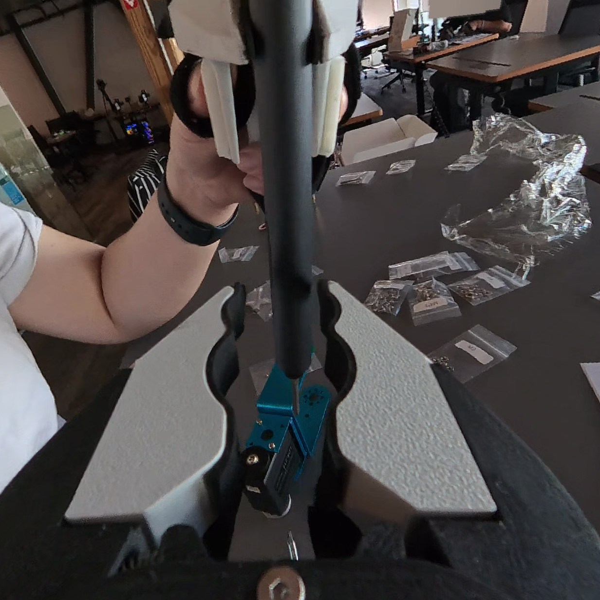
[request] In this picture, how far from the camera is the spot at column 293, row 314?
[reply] 5.9in
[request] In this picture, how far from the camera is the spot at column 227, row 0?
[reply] 4.6in
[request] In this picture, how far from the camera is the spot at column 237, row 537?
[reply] 9.4in
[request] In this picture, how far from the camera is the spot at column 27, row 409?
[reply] 11.7in
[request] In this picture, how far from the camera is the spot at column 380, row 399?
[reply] 3.3in
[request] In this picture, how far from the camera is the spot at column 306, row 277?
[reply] 5.7in
